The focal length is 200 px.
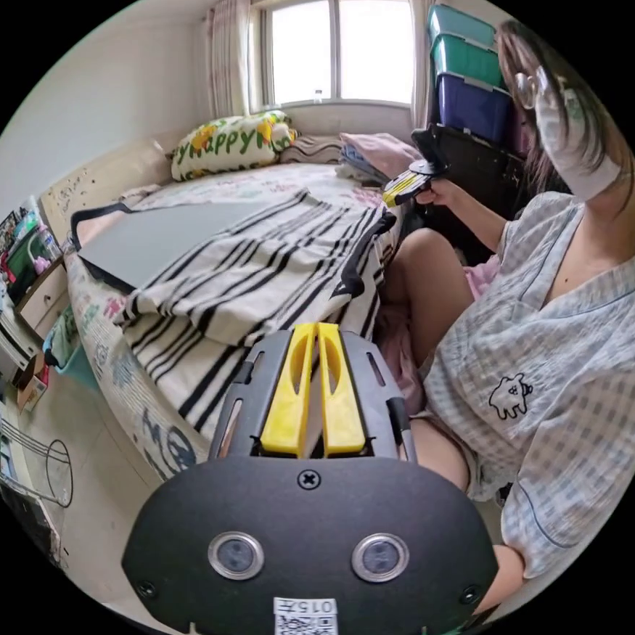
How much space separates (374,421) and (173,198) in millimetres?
1392

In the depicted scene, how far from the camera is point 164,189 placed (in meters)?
1.251

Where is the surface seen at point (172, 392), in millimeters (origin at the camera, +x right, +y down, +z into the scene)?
(-144, 74, 163)

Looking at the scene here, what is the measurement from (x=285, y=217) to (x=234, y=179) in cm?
85.3

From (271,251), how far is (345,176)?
816mm

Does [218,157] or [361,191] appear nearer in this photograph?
[361,191]

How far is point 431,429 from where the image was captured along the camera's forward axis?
0.298 metres

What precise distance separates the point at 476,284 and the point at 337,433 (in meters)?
0.714

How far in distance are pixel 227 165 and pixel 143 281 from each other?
1.485m

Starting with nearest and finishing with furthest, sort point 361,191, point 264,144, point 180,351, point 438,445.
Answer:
point 180,351 → point 438,445 → point 361,191 → point 264,144

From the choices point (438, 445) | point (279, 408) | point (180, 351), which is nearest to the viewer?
point (279, 408)

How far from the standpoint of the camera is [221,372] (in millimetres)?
185

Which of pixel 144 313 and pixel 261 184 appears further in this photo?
pixel 261 184

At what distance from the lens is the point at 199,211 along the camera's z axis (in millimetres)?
556

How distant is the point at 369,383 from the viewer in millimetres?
81

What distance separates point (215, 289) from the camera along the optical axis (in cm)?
24.8

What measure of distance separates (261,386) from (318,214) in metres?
0.461

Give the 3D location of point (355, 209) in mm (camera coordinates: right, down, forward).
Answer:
(105, -294, 506)

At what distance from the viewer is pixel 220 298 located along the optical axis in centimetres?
23.4

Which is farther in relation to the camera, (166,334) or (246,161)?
(246,161)

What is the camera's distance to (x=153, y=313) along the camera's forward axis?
242mm

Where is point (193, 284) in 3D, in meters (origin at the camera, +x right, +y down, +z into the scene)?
(-0.171, -0.045, 0.249)

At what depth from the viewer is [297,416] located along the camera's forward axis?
0.069m
